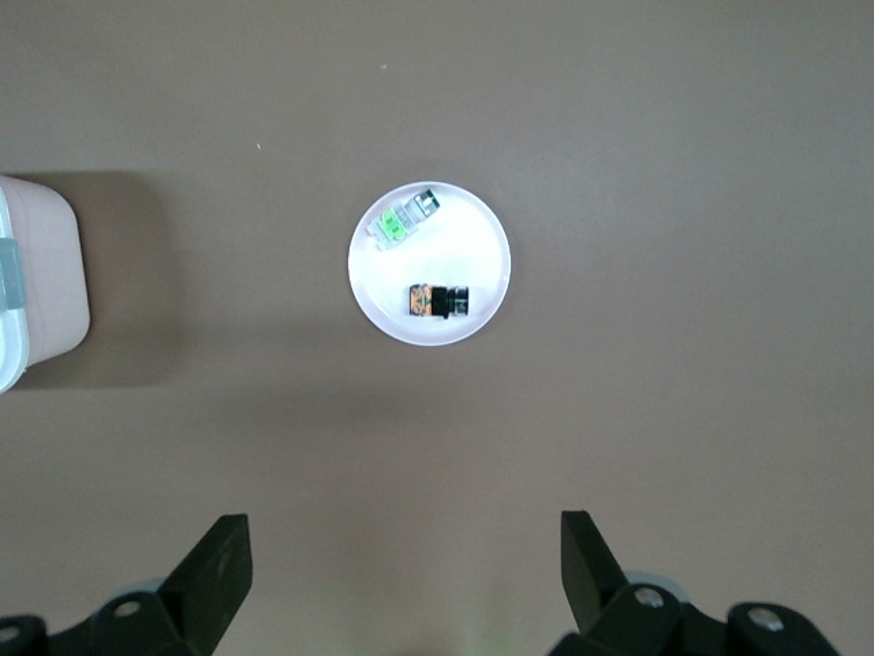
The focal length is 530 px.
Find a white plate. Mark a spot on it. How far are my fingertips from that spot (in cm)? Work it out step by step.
Where the fingertips would meet: pixel (405, 522), depth ≈ 16.4 cm
White plate: pixel (459, 249), depth ≈ 61.0 cm
Ahead = object depth − fingertip depth = 61.0 − 16.4 = 44.6 cm
Right of the fingertips ≈ 3.3 cm
Down from the fingertips ≈ -15.3 cm
Distance = √(ahead² + right² + down²) = √(44.6² + 3.3² + (-15.3)²) = 47.3 cm
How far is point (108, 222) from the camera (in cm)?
62.1
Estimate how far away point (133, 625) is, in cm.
9.9
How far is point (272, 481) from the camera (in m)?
0.666
